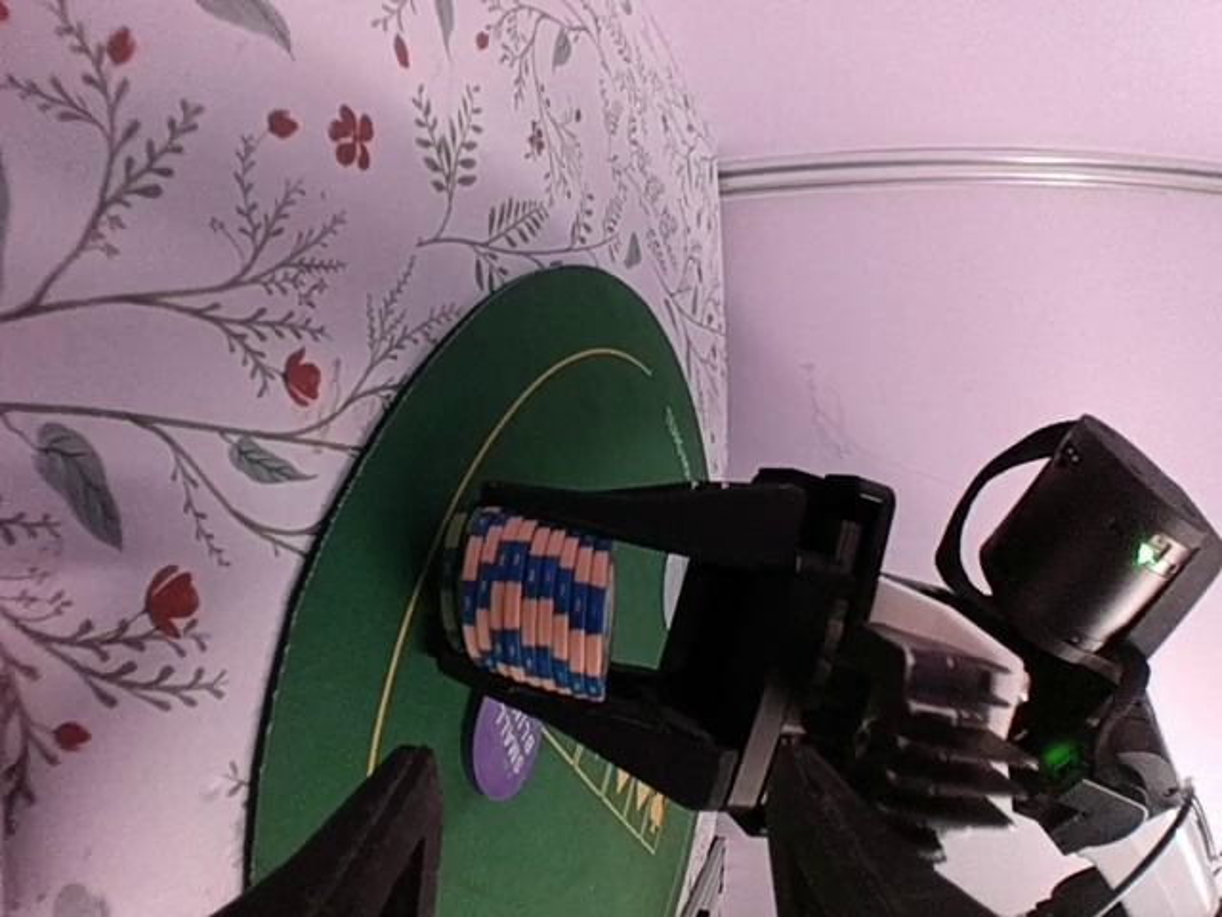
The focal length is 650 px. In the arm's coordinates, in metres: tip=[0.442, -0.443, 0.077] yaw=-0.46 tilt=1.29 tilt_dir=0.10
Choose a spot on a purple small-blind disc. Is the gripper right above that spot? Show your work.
Purple small-blind disc: at (506, 736)
Going straight down, the gripper lands at: (292, 713)
Error right in the image ≈ 0.084 m
Error up in the image ≈ -0.029 m
Image right, in the arm's axes = (cos(yaw), sin(yaw)) = (cos(-0.46), sin(-0.46)) = (0.896, -0.444)
Image up, in the arm's axes = (-sin(yaw), cos(yaw)) = (0.444, 0.896)
Move = error right * image right + error up * image up = 0.084 * (0.896, -0.444) + (-0.029) * (0.444, 0.896) = (0.062, -0.063) m
Target = tip + move = (0.442, -0.443) + (0.062, -0.063) = (0.504, -0.506) m
Length of the move = sqrt(0.062^2 + (-0.063)^2) = 0.088 m
Lined up (within 0.02 m)? 0.088 >= 0.02, so no
